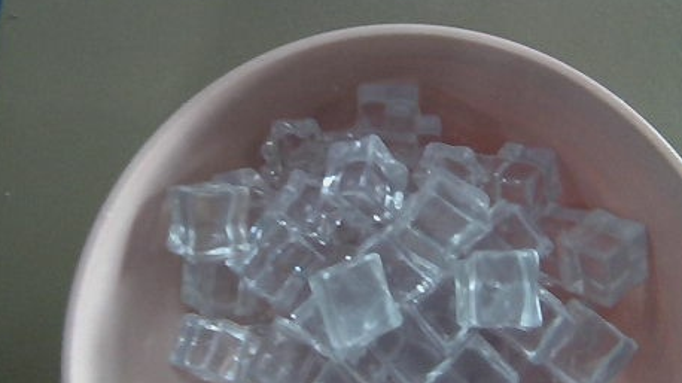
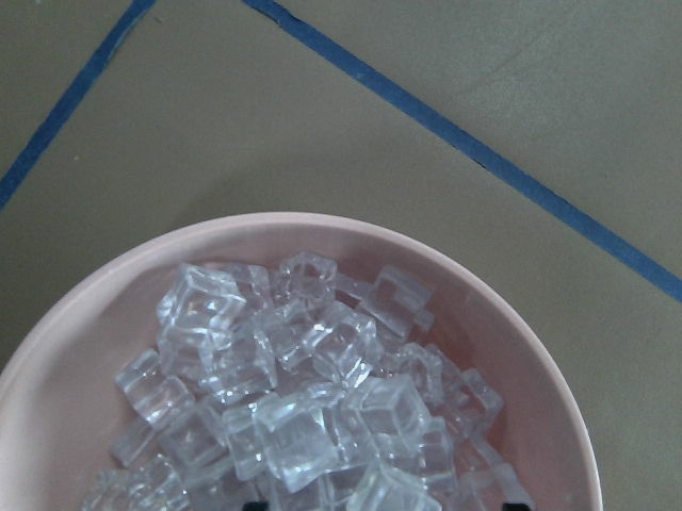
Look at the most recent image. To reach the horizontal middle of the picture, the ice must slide right.
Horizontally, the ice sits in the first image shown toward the right.
